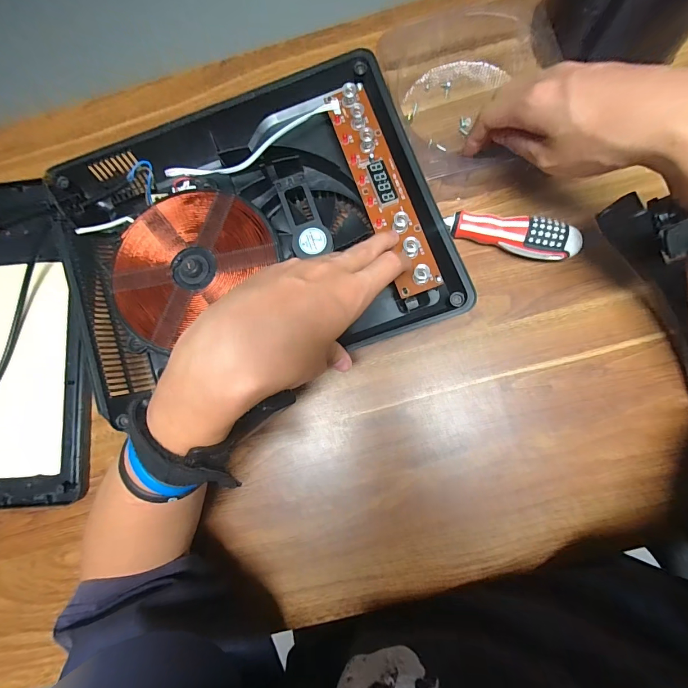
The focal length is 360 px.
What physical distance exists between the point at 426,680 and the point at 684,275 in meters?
0.353

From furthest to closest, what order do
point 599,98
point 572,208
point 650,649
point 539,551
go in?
point 572,208, point 539,551, point 599,98, point 650,649

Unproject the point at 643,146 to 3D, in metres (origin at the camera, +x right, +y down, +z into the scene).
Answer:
(0.188, -0.123, 0.224)

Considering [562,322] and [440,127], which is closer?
[562,322]

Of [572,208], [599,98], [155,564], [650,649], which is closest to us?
[650,649]

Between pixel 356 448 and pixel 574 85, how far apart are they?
0.327m

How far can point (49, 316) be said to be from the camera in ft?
1.352

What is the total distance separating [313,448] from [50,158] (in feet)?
1.478

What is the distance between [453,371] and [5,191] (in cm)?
53.9

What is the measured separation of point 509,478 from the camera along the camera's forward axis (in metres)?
0.332

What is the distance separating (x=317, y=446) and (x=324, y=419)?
2.7cm

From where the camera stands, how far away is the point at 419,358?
1.148ft

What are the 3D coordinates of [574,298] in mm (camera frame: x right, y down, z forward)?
(223, -44, 346)

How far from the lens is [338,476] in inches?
13.47

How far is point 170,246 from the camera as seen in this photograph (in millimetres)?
331

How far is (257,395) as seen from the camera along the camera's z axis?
189 millimetres

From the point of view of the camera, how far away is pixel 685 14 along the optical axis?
31.4 centimetres

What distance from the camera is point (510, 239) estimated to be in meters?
0.332

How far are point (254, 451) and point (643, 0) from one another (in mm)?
546

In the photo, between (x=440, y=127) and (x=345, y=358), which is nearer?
(x=345, y=358)

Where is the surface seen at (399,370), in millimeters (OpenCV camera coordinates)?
(55, 26, 351)

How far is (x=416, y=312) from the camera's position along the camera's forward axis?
331 millimetres

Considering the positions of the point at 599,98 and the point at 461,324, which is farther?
the point at 461,324
